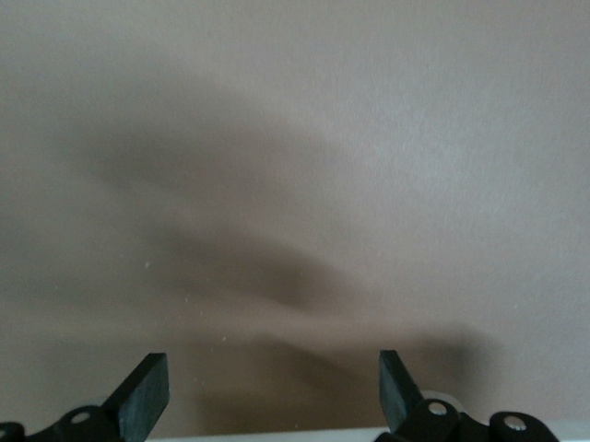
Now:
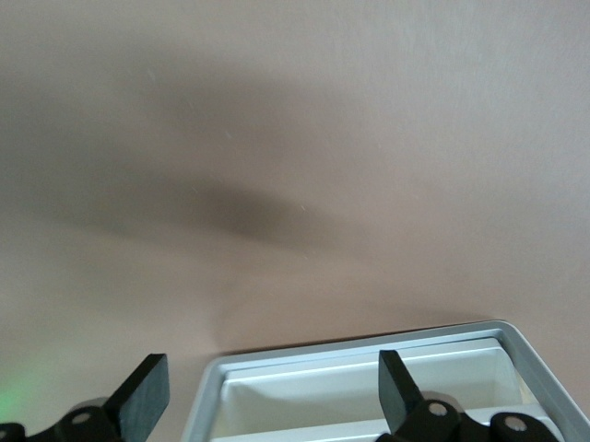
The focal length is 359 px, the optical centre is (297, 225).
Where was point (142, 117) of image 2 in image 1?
[123, 303]
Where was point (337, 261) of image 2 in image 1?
out of view
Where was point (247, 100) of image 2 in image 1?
[254, 308]
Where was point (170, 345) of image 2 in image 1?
out of view
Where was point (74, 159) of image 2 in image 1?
[22, 332]
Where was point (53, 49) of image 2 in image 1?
[35, 216]
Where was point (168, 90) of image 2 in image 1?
[162, 281]
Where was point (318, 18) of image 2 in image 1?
[352, 243]
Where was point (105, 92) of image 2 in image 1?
[85, 269]
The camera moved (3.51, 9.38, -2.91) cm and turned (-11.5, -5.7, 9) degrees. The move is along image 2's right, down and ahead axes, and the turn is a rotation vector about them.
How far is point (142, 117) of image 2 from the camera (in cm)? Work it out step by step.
In image 1: (123, 303)
Lens distortion: small
Without the rotation = (123, 303) rotated by (11.5, 5.7, -9) degrees = (177, 250)
Parallax in y = 250 − 117 = 133 px
Pixels from centre = 250 − 225 = 25 px
Depth = (focal length × move down − pixels from centre × move ahead) ÷ parallax = (359 × 9.38 − 25 × (-2.91)) ÷ 133 = (3367.42 − (-72.75)) ÷ 133 = 3440.17 ÷ 133 = 25.9 cm
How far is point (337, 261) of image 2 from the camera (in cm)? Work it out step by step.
In image 1: out of view, so can't triangulate
Depth by eye ≈ 30.0 cm
